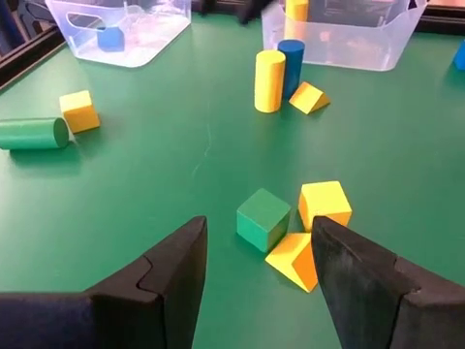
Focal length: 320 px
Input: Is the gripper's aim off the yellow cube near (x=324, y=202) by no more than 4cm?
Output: no
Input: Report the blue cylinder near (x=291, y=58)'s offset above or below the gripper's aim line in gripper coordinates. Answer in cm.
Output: 6.1cm up
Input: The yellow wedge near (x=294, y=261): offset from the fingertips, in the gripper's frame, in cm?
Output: 3.0cm to the right, 7.1cm down, 8.5cm forward
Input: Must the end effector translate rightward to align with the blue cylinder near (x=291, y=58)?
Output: yes
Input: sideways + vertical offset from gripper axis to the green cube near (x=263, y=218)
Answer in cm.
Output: 1.0cm to the right, 4.8cm down
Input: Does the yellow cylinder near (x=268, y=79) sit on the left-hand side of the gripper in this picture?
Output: no
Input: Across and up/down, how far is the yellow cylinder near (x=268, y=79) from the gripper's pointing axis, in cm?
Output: 2.5cm to the right, 3.9cm up
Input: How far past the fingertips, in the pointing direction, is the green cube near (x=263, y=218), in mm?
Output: about 104mm
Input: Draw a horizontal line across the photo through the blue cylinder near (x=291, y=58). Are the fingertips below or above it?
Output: below
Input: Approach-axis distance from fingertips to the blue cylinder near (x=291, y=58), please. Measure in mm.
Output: about 263mm
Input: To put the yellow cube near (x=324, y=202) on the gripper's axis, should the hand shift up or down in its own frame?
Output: down
